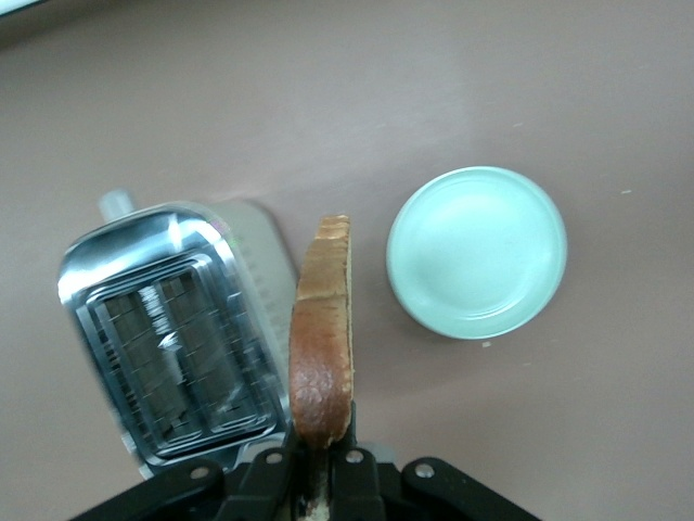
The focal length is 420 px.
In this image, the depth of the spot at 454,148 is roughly 48.5 cm.
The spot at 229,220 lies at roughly 36.2 cm from the camera.
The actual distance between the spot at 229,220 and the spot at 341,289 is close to 25.2 cm.
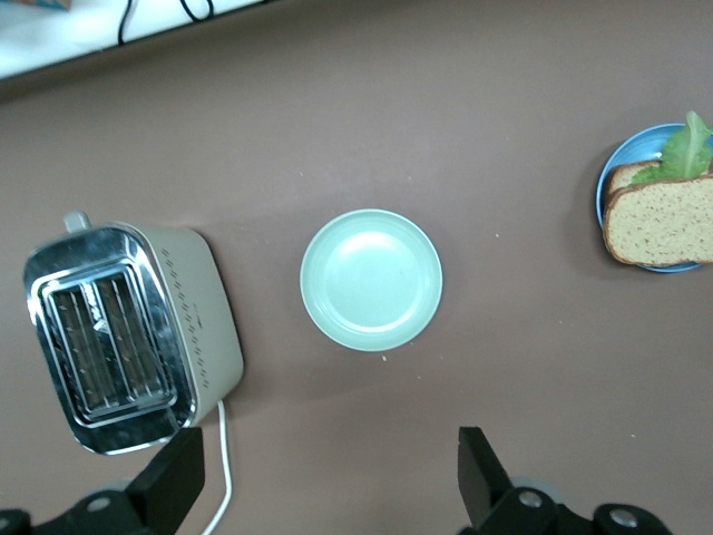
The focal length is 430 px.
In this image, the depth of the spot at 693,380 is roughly 61.4 cm.
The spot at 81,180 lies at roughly 64.3 cm from the camera.
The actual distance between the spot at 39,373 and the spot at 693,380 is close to 98.0 cm.
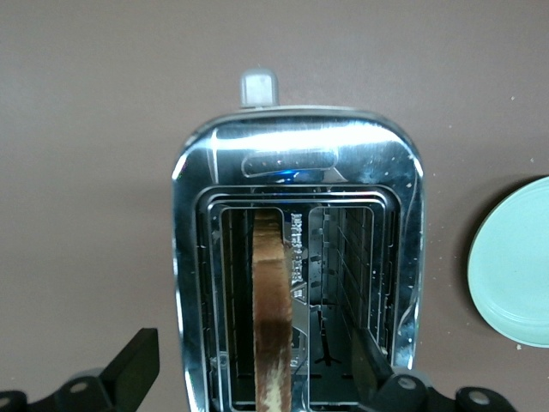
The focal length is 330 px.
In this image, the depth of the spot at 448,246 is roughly 38.1 cm.
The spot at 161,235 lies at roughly 39.2 cm from the camera.
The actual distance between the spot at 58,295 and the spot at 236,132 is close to 36.9 cm.
